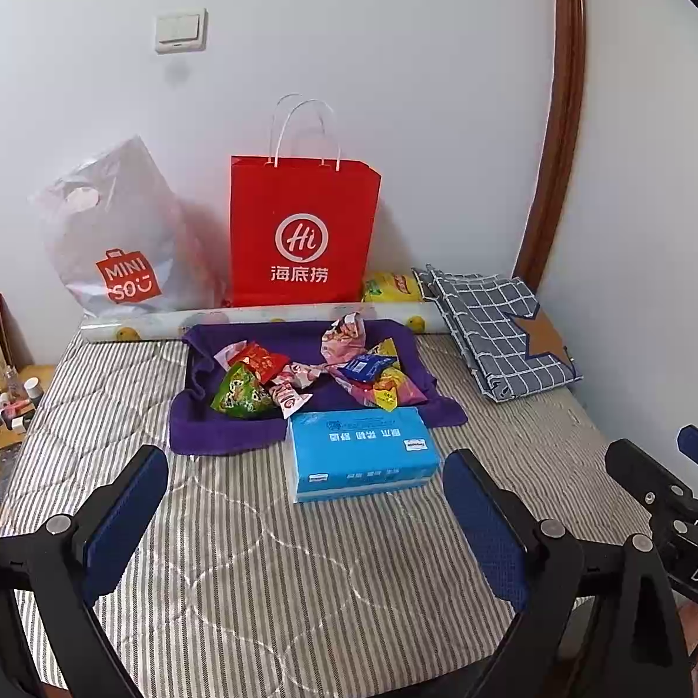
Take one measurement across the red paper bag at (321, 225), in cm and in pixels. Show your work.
True size ≈ 22.7 cm
Edges: (230, 225), (373, 225)
Size in the image = 373 - 230 = 143 px
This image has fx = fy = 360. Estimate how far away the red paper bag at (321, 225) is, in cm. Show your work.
Distance = focal length · true size / size in the image = 360 · 22.7 / 143 = 57.1 cm
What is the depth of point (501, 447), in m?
0.445
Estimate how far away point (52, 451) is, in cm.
36.7
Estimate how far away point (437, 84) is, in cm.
52.2
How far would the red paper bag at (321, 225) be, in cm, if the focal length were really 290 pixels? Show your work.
Distance = focal length · true size / size in the image = 290 · 22.7 / 143 = 46.0 cm
